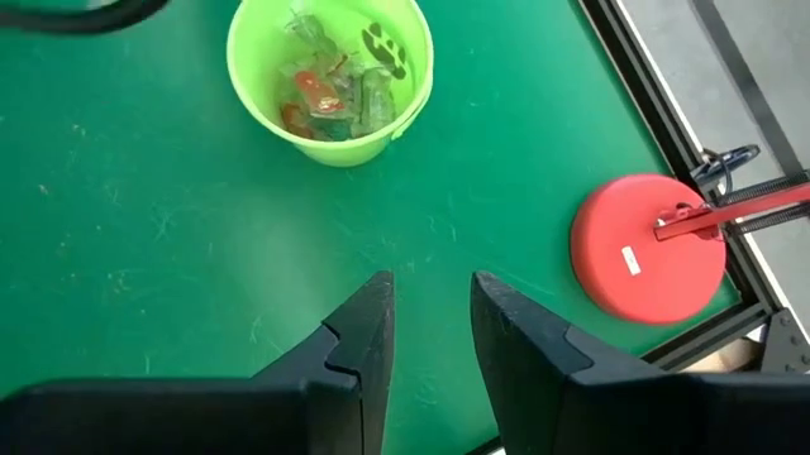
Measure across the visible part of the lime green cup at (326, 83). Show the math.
Physical size ≈ 14.0 cm
Endpoints: (233, 83), (432, 83)
Size in pixels = 432 − 233 = 199 px
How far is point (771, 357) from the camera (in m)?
0.39
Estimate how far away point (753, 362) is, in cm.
40.1
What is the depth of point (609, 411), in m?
0.05
